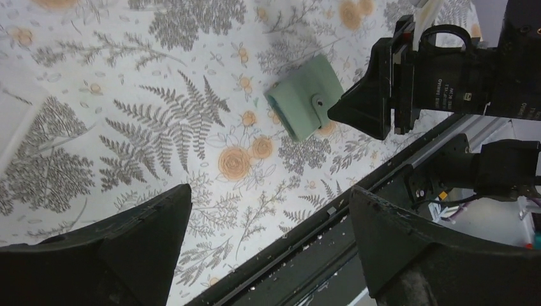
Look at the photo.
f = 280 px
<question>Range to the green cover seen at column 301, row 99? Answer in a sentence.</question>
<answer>In camera coordinates, the green cover has a depth of 35.1 cm.</answer>
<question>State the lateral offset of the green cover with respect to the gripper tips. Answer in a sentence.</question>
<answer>Centering the tool tip on the green cover calls for a sideways translation of 4.0 cm right.</answer>
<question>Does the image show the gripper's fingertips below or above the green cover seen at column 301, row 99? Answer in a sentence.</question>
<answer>In the image, the gripper's fingertips are below the green cover seen at column 301, row 99.</answer>
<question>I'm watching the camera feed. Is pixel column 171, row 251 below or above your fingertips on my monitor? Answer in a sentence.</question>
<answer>In the photo, pixel column 171, row 251 is below the fingertips.</answer>
